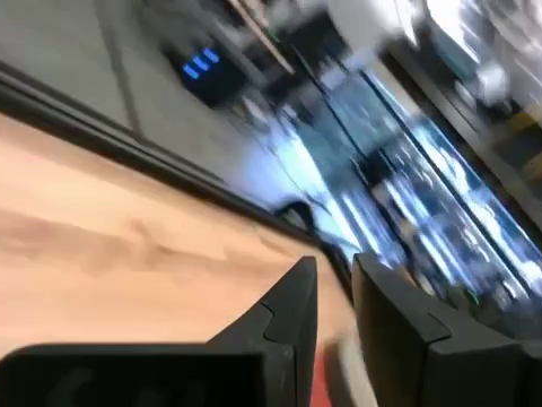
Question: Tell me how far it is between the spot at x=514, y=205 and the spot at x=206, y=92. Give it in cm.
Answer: ~312.5cm

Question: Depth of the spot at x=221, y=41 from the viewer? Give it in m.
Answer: 3.519m from the camera.

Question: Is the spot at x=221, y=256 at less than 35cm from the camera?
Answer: No

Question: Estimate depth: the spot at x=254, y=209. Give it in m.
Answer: It's about 0.600m away.

